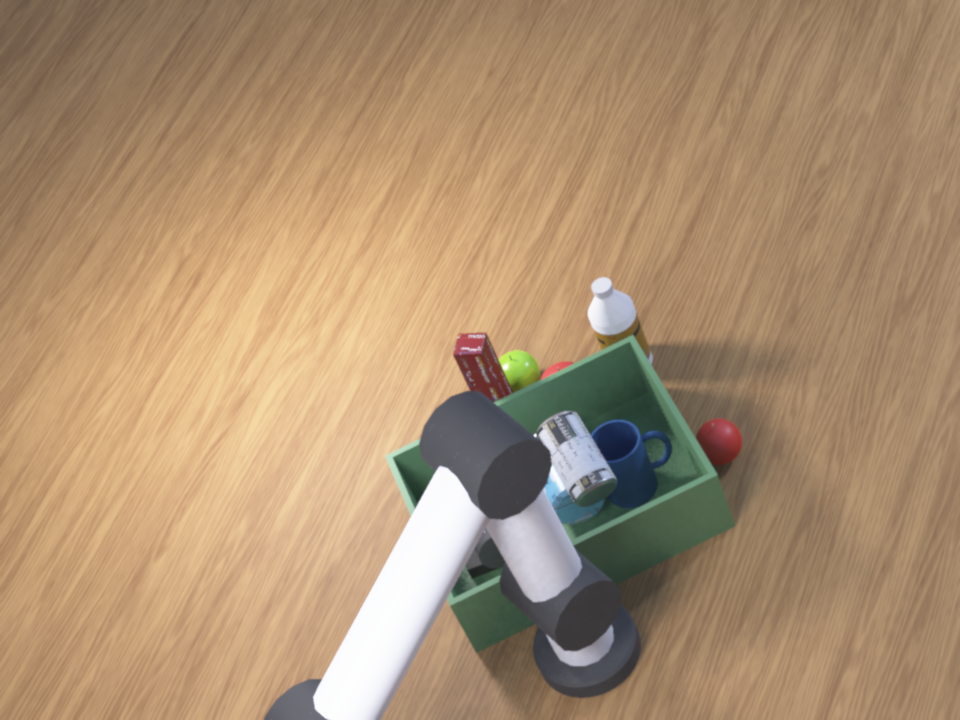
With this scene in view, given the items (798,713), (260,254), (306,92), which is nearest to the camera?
(798,713)

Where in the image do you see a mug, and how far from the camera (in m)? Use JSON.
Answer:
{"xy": [630, 461], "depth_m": 2.719}

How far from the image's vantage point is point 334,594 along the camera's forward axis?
2855 mm

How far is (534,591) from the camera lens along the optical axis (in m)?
2.479

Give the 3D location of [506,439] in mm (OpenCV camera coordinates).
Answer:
(31, 92, 2263)

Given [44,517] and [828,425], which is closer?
[828,425]

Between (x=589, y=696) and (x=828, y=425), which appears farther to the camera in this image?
(x=828, y=425)

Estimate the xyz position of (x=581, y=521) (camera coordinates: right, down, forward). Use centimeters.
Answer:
(14.4, 23.0, 279.0)

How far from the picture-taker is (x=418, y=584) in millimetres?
2280

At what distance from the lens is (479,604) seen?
104.14 inches

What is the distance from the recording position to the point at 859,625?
2558 millimetres

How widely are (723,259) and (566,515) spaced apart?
21.13 inches

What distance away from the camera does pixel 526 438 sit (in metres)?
2.267

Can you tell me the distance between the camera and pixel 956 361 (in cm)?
278.9

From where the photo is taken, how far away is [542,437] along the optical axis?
2.705 meters

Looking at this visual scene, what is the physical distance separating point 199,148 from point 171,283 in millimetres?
343

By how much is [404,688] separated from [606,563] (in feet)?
1.082

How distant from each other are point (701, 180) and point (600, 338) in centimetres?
42.6
